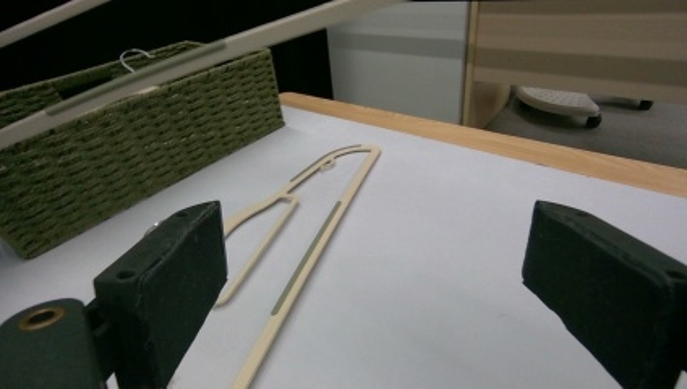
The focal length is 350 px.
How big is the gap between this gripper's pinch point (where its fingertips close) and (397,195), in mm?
280

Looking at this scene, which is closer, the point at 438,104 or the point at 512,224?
the point at 512,224

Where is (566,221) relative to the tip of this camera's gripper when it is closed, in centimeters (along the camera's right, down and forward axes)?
(4.5, -0.2, -2.9)

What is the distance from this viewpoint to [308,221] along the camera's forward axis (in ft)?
1.208

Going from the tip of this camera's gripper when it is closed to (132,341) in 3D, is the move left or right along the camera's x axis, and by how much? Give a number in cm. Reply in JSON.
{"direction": "left", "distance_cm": 4.6}

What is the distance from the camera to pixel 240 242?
1.162 feet

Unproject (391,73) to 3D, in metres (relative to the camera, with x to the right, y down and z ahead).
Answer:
(0.219, -0.543, 1.567)

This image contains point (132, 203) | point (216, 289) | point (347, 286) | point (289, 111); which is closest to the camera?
point (216, 289)

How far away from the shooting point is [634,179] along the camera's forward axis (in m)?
0.389

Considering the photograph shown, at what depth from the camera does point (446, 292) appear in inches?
10.87

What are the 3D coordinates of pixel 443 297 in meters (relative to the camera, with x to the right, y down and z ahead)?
(0.079, 0.079, 0.273)

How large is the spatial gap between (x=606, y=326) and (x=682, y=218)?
0.340m

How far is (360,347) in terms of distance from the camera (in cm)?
24.7

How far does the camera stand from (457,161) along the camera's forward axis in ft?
1.399

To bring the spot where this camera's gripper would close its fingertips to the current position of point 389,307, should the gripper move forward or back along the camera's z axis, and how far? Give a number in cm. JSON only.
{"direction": "forward", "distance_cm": 15.9}

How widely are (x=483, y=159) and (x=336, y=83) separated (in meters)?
1.402

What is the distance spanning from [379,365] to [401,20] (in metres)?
1.467

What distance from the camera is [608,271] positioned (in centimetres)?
7.2

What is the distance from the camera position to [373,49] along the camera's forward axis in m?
1.541

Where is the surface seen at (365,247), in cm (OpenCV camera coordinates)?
(2.2, 4.8, 32.8)

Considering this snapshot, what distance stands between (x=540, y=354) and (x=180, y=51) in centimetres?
70.7

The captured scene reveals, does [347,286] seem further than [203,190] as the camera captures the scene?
No

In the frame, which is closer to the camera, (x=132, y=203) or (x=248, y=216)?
(x=248, y=216)

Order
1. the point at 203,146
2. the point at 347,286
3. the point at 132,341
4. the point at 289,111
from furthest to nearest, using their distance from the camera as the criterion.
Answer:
the point at 289,111
the point at 203,146
the point at 347,286
the point at 132,341

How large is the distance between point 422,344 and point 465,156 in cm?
26.1

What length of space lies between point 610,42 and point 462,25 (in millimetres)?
482

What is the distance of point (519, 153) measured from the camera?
0.461 m
